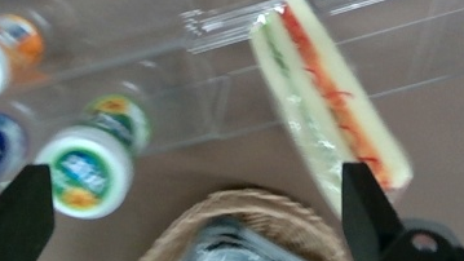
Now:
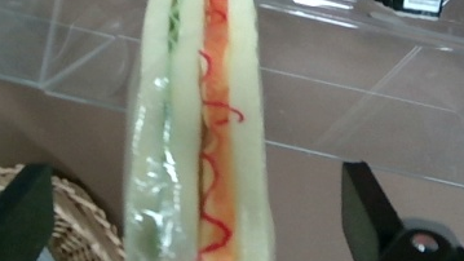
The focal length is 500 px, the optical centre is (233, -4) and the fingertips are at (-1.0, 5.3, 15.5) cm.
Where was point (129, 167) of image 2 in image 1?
[302, 154]
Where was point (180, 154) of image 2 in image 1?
[327, 132]
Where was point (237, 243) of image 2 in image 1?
[384, 163]
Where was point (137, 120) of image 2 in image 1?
[291, 126]
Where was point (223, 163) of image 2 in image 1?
[354, 125]
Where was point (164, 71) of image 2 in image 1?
[290, 91]
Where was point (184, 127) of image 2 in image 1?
[321, 116]
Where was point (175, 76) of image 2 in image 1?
[299, 91]
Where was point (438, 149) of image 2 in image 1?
out of view
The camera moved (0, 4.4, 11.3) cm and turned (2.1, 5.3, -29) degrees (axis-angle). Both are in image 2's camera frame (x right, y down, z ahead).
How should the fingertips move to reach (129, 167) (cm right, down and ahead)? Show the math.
Same point in image 1: (302, 154)
Lens distortion: small
Without the rotation = (302, 154) rotated by (-2.1, -5.3, 29) degrees = (167, 176)
Shift in x = 167 - 129 = 38 px
Pixels from centre = 167 - 233 = -66 px
Depth = (focal length * move right - pixels from centre * move ahead) / shift = (500 * 0 - (-66) * 11.3) / 38 = (0 - (-745.8)) / 38 = 745.8 / 38 = 19.6 cm
Right of the camera = (x - centre x) * depth / focal length = (129 - 233) * 19.6 / 500 = -4.1 cm
Down from the camera = (y - centre y) * depth / focal length = (167 - (-4)) * 19.6 / 500 = 6.7 cm
Offset = (right, down, depth) - fingertips = (-4.1, 6.7, 19.6) - (-1.0, 5.3, 15.5) = (-3.1, 1.4, 4.1) cm
Between the fingers? no
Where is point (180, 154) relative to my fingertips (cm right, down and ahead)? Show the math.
Same point in image 1: (327, 132)
Lens distortion: small
Without the rotation = (327, 132) rotated by (-2.1, -5.3, 29) degrees = (200, 168)
Shift in x = 200 - 180 = 20 px
Pixels from centre = 200 - 233 = -33 px
Depth = (focal length * move right - pixels from centre * move ahead) / shift = (500 * 0 - (-33) * 11.3) / 20 = (0 - (-372.9)) / 20 = 372.9 / 20 = 18.6 cm
Right of the camera = (x - centre x) * depth / focal length = (180 - 233) * 18.6 / 500 = -2.0 cm
Down from the camera = (y - centre y) * depth / focal length = (154 - (-4)) * 18.6 / 500 = 5.9 cm
Offset = (right, down, depth) - fingertips = (-2.0, 5.9, 18.6) - (-1.0, 5.3, 15.5) = (-1.0, 0.6, 3.1) cm
Between the fingers? no
